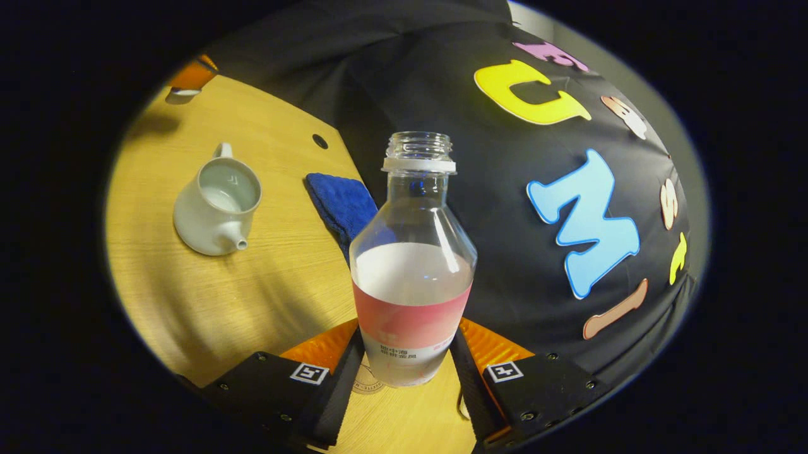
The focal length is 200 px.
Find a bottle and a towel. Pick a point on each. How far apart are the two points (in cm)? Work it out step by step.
Bottle: at (411, 264), depth ≈ 7.2 cm
Towel: at (341, 202), depth ≈ 32.7 cm
Difference across the image ≈ 13.0 cm
Depth difference = 32.7 − 7.2 = 25.5 cm
Distance = √(difference across the image² + depth difference²) = √(13.0² + 25.5²) = 28.6 cm
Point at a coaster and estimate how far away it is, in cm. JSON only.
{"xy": [368, 379], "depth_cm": 18.0}
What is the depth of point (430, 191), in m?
0.078
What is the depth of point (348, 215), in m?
0.318
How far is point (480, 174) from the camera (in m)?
0.453
